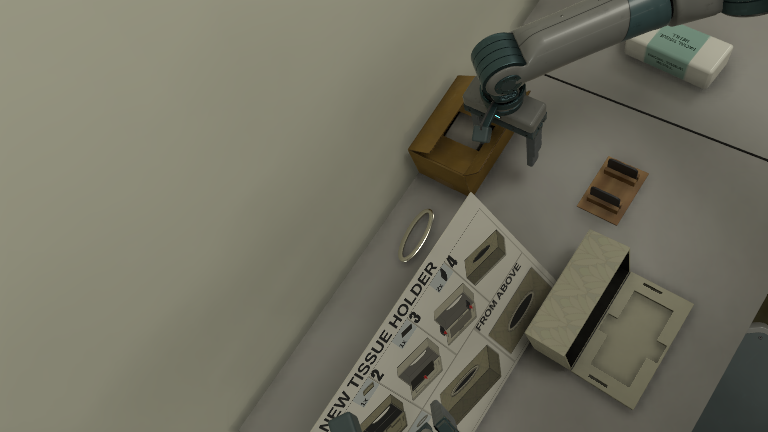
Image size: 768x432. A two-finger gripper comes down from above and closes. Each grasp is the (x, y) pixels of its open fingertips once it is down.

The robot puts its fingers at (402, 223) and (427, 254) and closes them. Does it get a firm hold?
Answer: Yes

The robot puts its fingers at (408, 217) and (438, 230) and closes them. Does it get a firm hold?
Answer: Yes

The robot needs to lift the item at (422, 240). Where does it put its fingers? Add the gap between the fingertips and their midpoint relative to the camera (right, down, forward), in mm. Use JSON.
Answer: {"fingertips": [[401, 229], [431, 241]], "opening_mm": 69, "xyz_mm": [66, 40, 1147]}

